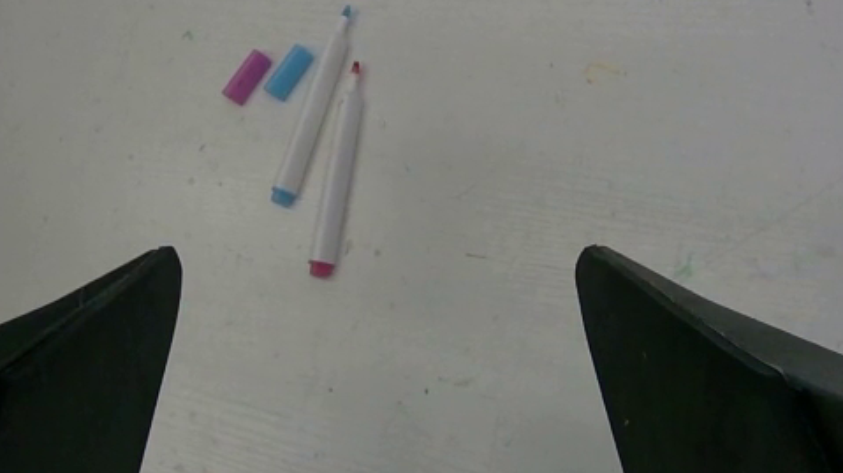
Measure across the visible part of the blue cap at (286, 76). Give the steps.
True size ≈ 3.1 cm
Edges: (273, 95), (307, 48)
Size in pixels = √((307 − 273)² + (95 − 48)²) = 58 px
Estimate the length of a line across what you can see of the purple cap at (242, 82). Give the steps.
True size ≈ 3.1 cm
Edges: (230, 101), (263, 53)
Size in pixels = √((263 − 230)² + (101 − 53)²) = 58 px
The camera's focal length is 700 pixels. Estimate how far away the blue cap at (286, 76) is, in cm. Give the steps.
Distance = focal length × true size ÷ size in pixels = 700 × 3.1 ÷ 58 = 37.4 cm
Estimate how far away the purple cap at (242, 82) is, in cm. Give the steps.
Distance = focal length × true size ÷ size in pixels = 700 × 3.1 ÷ 58 = 37.4 cm
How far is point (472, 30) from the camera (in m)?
0.360
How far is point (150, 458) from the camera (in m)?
0.338
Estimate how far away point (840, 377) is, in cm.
7.9
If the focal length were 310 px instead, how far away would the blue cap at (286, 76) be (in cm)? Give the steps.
Distance = focal length × true size ÷ size in pixels = 310 × 3.1 ÷ 58 = 16.6 cm
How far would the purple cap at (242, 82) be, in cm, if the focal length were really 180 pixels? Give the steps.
Distance = focal length × true size ÷ size in pixels = 180 × 3.1 ÷ 58 = 9.6 cm
